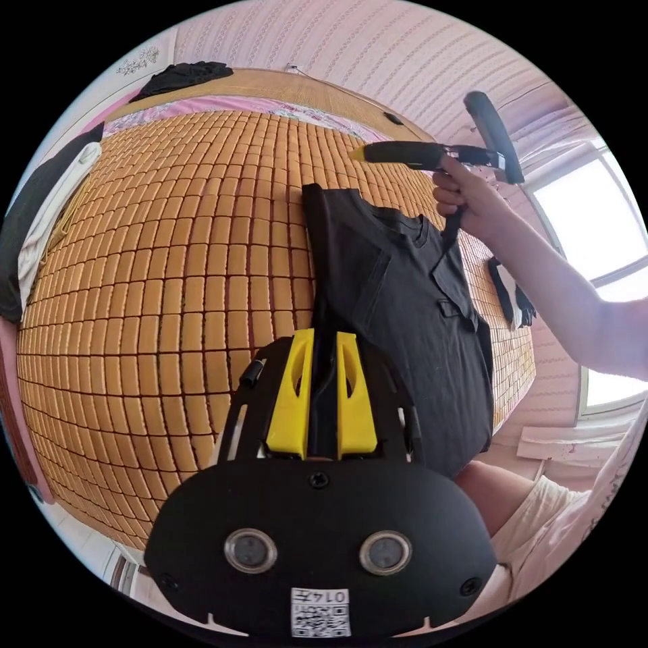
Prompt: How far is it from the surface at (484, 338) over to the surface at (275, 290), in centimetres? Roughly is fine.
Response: 48 centimetres.

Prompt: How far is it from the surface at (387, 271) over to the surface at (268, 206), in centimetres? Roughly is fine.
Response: 20 centimetres.

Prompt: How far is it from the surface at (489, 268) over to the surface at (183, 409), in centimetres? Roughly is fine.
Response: 87 centimetres.

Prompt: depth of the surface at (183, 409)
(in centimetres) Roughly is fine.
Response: 14 centimetres.

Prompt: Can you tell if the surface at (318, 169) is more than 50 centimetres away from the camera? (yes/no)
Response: No.

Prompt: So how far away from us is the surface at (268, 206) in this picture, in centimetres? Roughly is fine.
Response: 22 centimetres.

